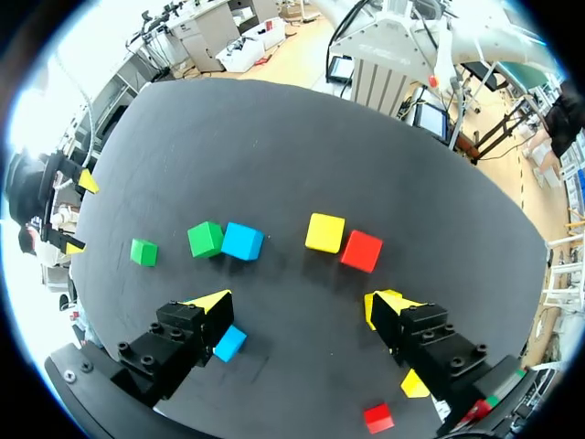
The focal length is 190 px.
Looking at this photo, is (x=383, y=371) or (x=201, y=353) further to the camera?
(x=383, y=371)

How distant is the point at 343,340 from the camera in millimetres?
176

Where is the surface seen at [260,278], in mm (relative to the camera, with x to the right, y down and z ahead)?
(-44, 59, 198)

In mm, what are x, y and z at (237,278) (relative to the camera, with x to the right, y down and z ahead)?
(-71, 61, 200)

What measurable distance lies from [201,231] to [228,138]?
138mm

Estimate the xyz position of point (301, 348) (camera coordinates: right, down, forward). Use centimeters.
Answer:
(0.0, 13.6, 17.8)

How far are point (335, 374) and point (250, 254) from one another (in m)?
0.17

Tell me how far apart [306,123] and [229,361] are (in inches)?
12.54

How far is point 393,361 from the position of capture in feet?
0.53

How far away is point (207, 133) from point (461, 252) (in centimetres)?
38.5

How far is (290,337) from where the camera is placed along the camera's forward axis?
182 millimetres

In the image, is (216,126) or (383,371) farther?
(216,126)

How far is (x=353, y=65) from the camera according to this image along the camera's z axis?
28.66 inches

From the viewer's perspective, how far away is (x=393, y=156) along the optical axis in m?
0.21

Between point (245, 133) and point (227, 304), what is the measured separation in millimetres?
222

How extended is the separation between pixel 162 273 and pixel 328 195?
246mm

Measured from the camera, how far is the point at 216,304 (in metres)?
0.08

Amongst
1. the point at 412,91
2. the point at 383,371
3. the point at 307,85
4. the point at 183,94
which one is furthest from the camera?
the point at 307,85

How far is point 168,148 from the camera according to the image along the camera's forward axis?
0.25m

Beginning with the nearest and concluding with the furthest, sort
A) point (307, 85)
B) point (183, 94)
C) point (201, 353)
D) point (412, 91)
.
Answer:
point (201, 353) < point (183, 94) < point (412, 91) < point (307, 85)

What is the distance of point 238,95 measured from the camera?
0.828 feet

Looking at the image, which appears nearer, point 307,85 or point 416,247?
point 416,247

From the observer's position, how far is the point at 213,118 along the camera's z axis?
24.9 cm
